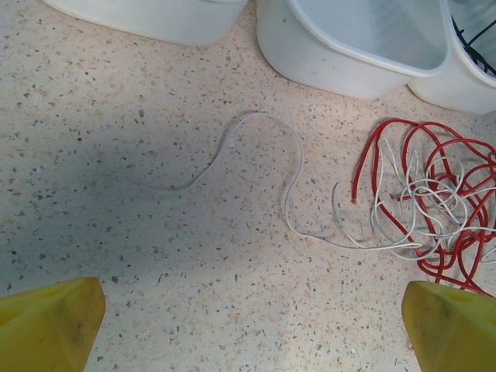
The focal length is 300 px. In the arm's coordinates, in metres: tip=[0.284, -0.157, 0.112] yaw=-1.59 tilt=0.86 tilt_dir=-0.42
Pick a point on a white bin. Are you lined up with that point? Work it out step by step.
White bin: at (297, 34)
Going straight down, the gripper lands at: (182, 287)
Error right in the picture ≈ 0.054 m
Error up in the picture ≈ 0.163 m
Picture right, in the arm's axes = (cos(yaw), sin(yaw)) = (cos(-1.59), sin(-1.59)) = (-0.019, -1.000)
Picture up, in the arm's axes = (-sin(yaw), cos(yaw)) = (1.000, -0.019)
Move = error right × picture right + error up × picture up = 0.054 × (-0.019, -1.000) + 0.163 × (1.000, -0.019) = (0.162, -0.057) m
Target = tip + move = (0.284, -0.157) + (0.162, -0.057) = (0.446, -0.214) m
Distance to move = √(0.162² + (-0.057)²) = 0.172 m
Lined up (within 0.02 m)? 0.172 ≥ 0.02, so no
